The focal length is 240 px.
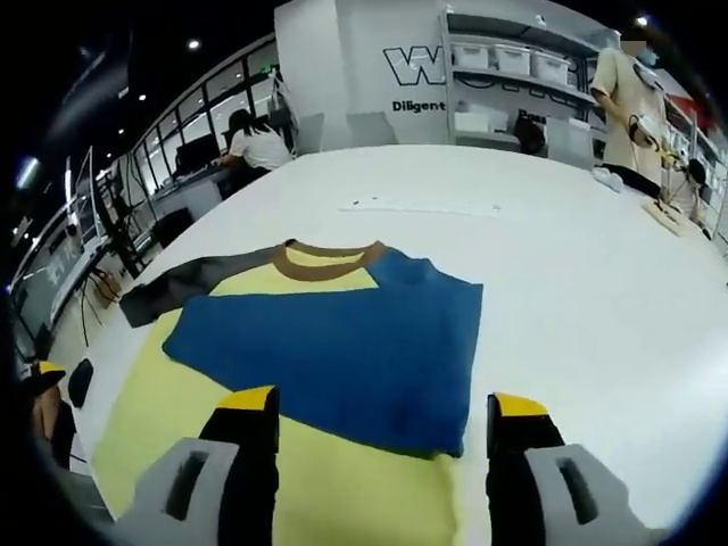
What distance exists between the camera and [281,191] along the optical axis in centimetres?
52.7

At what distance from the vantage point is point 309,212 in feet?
1.28

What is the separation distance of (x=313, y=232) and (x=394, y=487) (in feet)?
1.03

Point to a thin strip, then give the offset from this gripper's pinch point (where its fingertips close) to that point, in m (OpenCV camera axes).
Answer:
(421, 207), offset (0.055, -0.174, 0.222)

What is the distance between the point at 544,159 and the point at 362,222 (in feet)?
2.65

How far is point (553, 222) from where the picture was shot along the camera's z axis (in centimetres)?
29.5

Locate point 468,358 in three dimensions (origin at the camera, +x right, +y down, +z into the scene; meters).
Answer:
(0.063, 0.051, 0.155)

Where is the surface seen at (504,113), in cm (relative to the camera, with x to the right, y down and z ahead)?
(111.0, -151.5, 148.7)

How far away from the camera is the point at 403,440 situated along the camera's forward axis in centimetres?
11.9

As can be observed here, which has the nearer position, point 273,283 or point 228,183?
point 273,283

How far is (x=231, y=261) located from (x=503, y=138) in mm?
1964

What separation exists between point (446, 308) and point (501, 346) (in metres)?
0.06

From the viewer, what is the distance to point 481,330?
0.581ft

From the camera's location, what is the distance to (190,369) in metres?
0.17

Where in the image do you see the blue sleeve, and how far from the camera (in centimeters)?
(341,353), 17.0 centimeters

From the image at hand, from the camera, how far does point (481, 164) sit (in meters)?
0.54

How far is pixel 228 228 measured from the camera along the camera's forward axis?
0.41 metres

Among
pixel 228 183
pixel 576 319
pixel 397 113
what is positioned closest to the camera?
pixel 576 319

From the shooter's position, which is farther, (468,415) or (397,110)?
(397,110)
